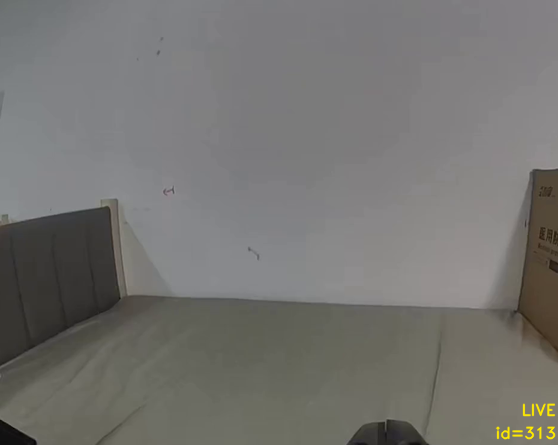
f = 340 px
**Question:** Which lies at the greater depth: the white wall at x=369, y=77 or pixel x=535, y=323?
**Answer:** the white wall at x=369, y=77

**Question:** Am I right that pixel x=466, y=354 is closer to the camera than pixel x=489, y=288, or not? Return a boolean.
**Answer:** True

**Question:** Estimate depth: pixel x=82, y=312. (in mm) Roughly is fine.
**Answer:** Close to 1073 millimeters.

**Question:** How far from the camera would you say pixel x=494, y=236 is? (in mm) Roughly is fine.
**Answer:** Close to 958 millimeters.

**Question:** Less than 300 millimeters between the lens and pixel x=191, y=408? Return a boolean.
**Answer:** False

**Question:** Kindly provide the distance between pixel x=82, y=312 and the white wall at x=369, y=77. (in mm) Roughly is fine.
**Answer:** roughly 1227 millimeters

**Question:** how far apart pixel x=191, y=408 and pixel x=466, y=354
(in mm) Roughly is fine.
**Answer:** Close to 616 millimeters.

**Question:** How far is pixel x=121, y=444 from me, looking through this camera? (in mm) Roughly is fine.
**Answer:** Close to 453 millimeters.

